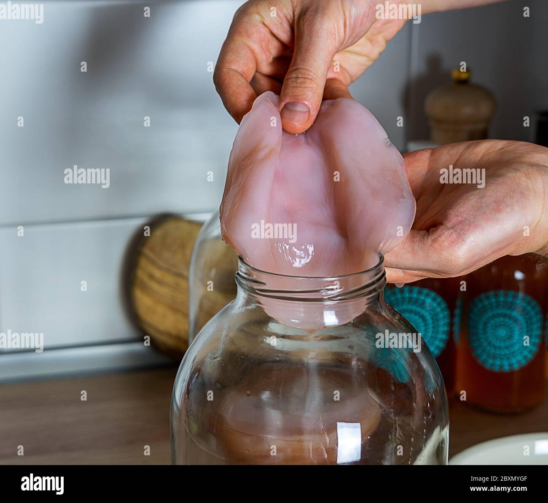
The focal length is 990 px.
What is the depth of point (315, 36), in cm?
71.5
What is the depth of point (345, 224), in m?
0.591
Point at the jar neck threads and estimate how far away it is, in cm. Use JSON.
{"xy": [311, 295], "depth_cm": 56.0}
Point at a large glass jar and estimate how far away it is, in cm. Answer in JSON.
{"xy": [309, 380], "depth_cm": 58.5}
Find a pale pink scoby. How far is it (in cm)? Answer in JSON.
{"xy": [314, 192], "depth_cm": 59.9}
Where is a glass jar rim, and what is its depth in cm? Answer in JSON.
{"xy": [311, 284], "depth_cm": 56.0}
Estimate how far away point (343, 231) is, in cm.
59.1
